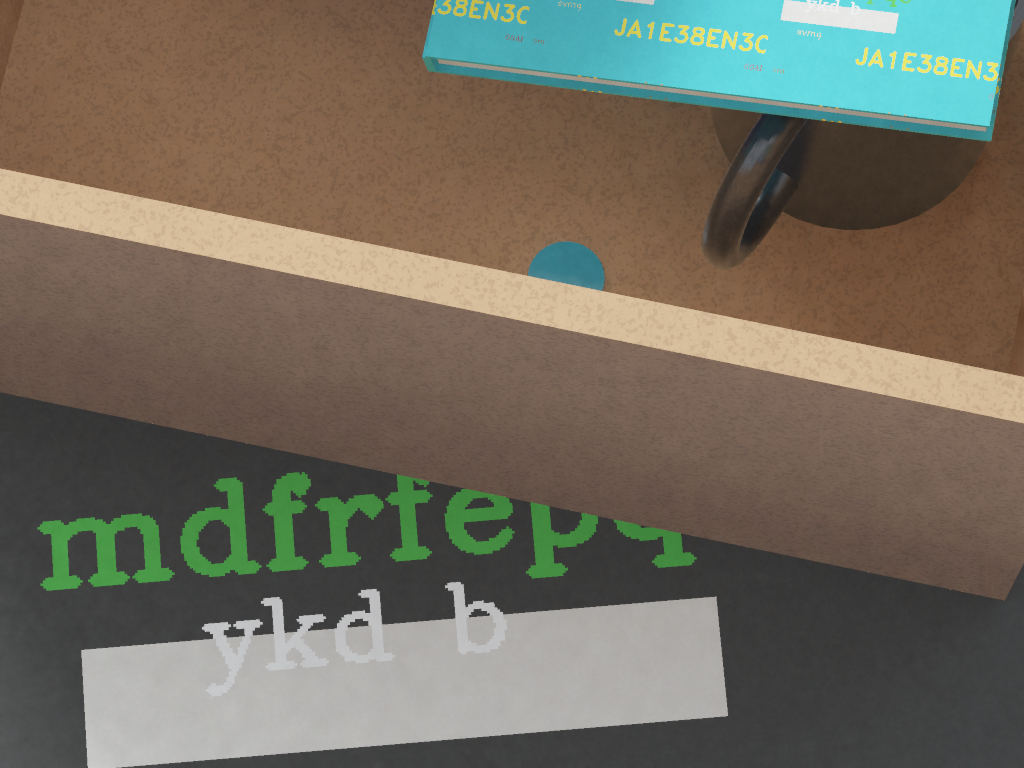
Roughly how far is the point at x=106, y=44 from the point at x=753, y=547 in the actual scene?
1) 1118 mm 2) 222 mm 3) 380 mm 4) 652 mm
2) 222 mm
Measure how far the point at x=38, y=355 and the point at x=380, y=189 are from each other.
1) 27 mm 2) 112 mm 3) 13 mm 4) 55 mm
2) 112 mm
Say whether the point at x=106, y=44 is located less than 540 mm from the camera that shot this.
1) Yes 2) No
2) No
Less than 2300 mm from the camera: is that where the point at x=753, y=547 is?
1) No 2) Yes
2) Yes
Please estimate how far the point at x=890, y=485 lies from the point at x=930, y=79.
1) 97 mm 2) 51 mm 3) 183 mm
1) 97 mm
what is distance of the point at x=229, y=330 to the camera
1) 449 mm 2) 939 mm 3) 1965 mm 4) 215 mm
2) 939 mm
is the point at x=38, y=355 closer than 2000 mm to the camera
1) Yes 2) No
1) Yes
